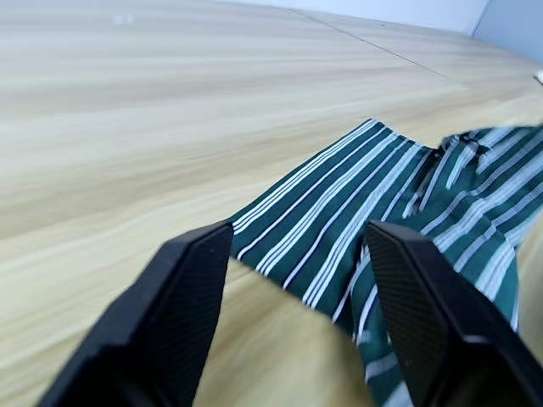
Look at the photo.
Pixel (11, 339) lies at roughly 124 mm from the camera.
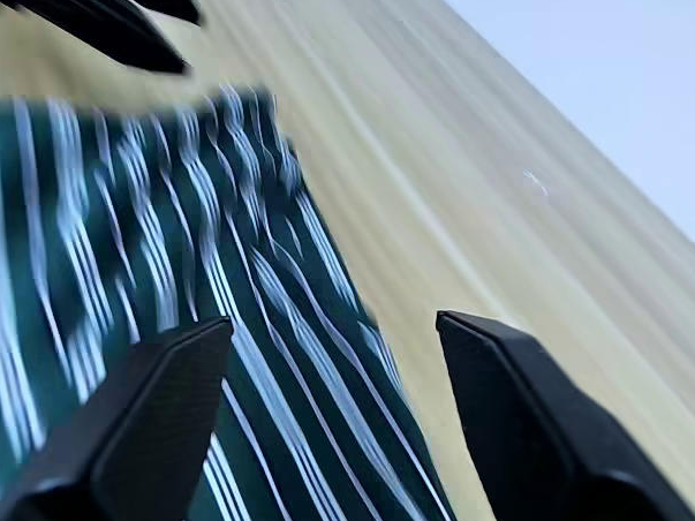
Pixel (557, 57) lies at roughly 546 mm from the camera.
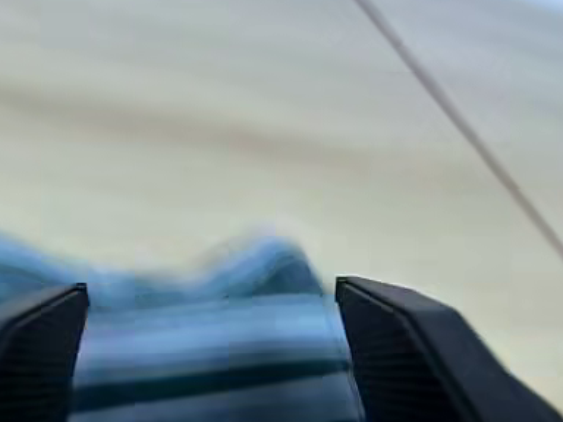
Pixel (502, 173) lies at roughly 275 mm from the camera.
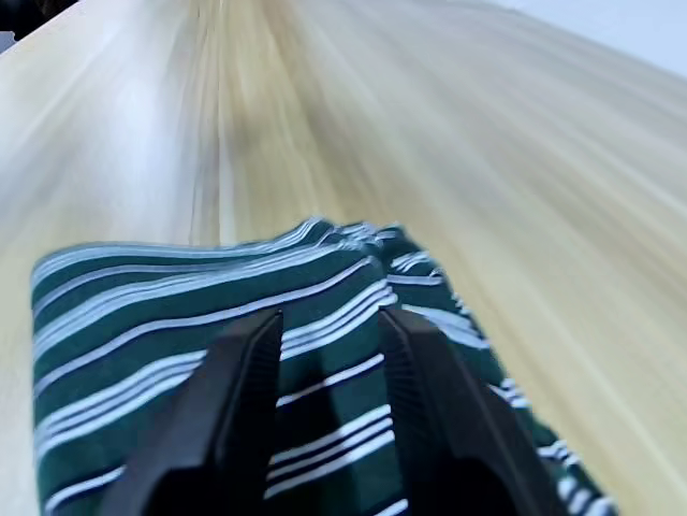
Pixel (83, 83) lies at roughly 331 mm from the camera.
